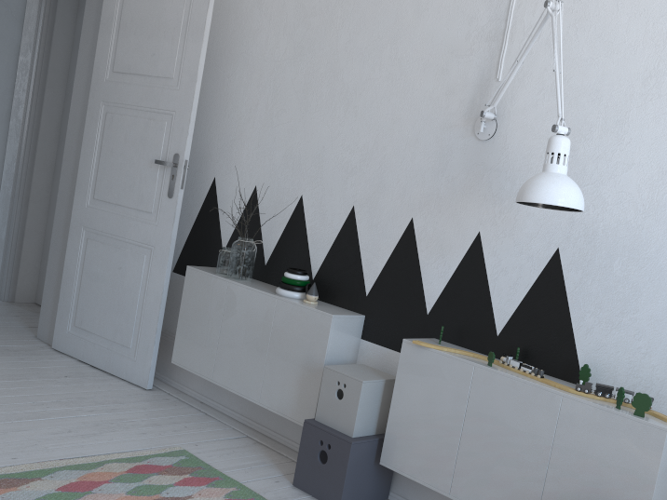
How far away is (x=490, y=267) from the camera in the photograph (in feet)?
9.25

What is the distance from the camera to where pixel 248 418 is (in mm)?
3634

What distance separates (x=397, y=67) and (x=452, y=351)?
1.15 m

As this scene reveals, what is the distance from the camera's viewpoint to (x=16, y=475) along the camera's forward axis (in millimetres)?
2701

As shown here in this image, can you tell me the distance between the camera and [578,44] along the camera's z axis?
264 cm

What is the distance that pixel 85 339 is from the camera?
4.23m

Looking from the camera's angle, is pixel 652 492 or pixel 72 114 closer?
pixel 652 492

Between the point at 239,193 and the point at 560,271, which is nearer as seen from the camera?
the point at 560,271

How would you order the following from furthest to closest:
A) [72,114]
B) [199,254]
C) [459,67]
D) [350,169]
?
[72,114]
[199,254]
[350,169]
[459,67]

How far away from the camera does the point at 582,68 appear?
2622 mm

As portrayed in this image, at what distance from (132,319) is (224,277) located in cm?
65

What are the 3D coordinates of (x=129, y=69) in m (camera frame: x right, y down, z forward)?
(-0.98, -0.87, 4.10)

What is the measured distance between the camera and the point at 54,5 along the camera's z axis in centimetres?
525

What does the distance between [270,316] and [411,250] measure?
0.66m

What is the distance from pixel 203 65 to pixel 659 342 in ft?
7.85

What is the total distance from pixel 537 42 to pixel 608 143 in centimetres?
46

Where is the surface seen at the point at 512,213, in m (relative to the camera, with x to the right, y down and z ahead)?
(0.61, -0.12, 2.77)

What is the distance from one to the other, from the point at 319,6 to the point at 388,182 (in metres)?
0.89

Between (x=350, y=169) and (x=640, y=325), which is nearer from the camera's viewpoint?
(x=640, y=325)

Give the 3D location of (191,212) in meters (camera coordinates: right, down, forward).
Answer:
(-0.69, -0.18, 4.10)

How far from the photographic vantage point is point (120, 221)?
4.10 meters

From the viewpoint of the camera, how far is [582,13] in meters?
2.64

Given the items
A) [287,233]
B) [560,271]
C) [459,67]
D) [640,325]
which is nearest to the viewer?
[640,325]
